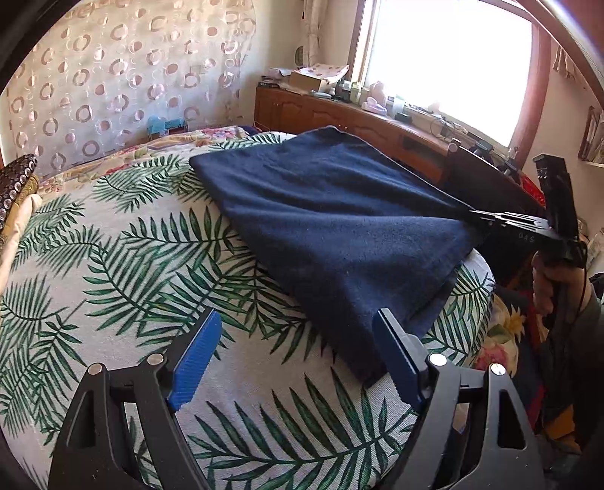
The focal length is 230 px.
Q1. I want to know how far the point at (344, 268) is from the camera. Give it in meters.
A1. 0.154

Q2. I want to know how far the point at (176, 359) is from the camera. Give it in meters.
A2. 0.069

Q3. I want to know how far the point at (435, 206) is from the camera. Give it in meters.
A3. 0.220

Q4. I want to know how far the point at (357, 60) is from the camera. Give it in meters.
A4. 1.324

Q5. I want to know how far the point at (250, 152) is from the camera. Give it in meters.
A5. 0.302

